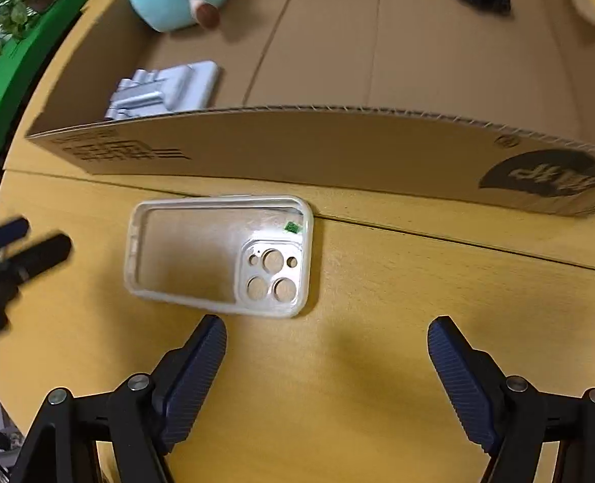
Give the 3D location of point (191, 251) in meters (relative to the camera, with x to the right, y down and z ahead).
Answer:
(-0.075, 0.007, 0.214)

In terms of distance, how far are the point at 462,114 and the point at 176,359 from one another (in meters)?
0.21

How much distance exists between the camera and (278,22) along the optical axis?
0.24m

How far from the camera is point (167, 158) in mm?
185

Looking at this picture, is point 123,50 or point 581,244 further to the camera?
point 123,50

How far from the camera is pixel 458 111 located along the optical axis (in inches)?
7.12

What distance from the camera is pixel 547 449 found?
124 mm

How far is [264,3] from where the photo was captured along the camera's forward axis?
24.9 cm

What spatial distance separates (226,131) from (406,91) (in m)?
0.14

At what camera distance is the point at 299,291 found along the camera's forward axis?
0.600 ft

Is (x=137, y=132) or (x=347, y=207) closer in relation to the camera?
(x=137, y=132)

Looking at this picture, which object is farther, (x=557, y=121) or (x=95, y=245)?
(x=95, y=245)

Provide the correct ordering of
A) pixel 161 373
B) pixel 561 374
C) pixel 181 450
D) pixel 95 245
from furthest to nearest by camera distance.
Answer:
1. pixel 95 245
2. pixel 181 450
3. pixel 561 374
4. pixel 161 373

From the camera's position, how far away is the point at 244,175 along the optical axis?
0.20 metres

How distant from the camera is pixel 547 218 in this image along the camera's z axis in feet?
0.51

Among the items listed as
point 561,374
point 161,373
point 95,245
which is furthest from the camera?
point 95,245

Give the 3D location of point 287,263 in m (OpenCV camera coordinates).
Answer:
(-0.006, 0.013, 0.191)

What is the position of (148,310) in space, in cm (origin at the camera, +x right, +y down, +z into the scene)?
(-11.6, 5.3, 21.9)

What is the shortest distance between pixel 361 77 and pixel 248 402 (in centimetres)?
24.2

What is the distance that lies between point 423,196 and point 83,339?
0.31m

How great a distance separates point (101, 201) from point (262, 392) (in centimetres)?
22.8

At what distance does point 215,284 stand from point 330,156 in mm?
117

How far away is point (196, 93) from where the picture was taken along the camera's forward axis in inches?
9.01
